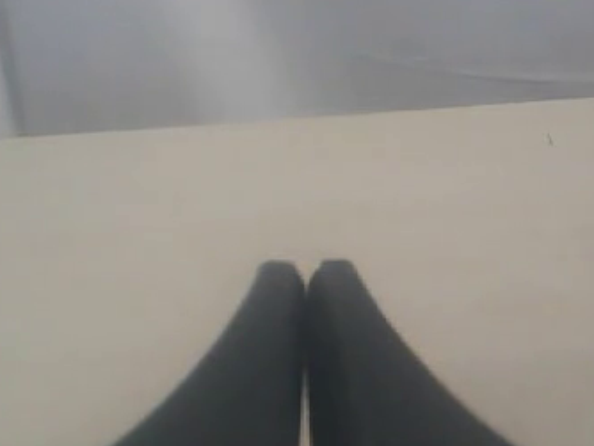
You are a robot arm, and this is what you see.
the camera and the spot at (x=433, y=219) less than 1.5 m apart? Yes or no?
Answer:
Yes
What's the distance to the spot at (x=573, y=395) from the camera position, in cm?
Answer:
47 cm
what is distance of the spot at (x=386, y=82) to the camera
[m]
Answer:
0.92 m
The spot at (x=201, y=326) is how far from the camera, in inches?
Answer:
21 in
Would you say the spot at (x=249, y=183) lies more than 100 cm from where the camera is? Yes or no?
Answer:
No
